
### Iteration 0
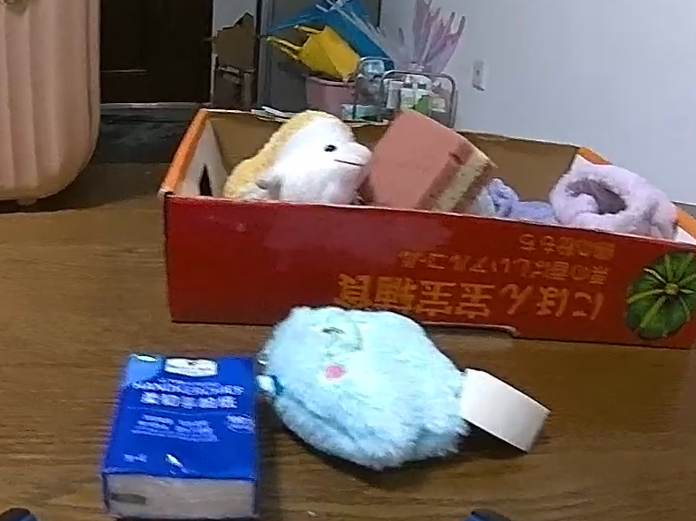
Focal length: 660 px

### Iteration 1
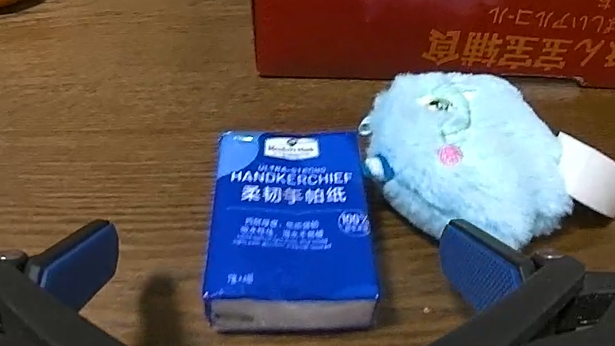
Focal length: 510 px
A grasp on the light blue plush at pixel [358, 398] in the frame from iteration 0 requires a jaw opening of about 3 in.
